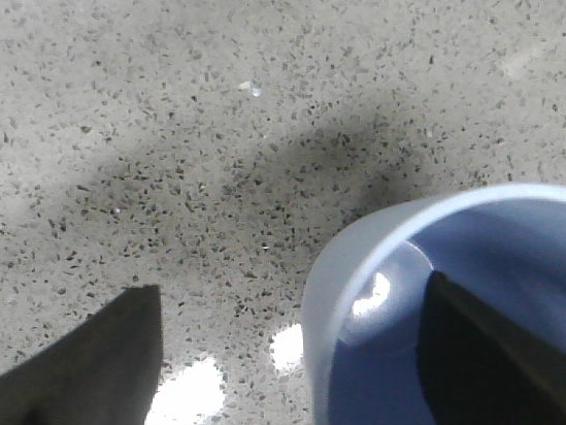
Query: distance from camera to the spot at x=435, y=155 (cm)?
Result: 19.7 cm
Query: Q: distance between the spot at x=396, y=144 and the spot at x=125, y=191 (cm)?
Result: 10.4 cm
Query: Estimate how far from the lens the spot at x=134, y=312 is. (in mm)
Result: 101 mm
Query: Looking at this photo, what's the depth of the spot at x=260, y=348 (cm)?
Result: 19.2 cm
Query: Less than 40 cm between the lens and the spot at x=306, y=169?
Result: Yes
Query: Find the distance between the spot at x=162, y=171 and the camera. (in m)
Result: 0.188 m
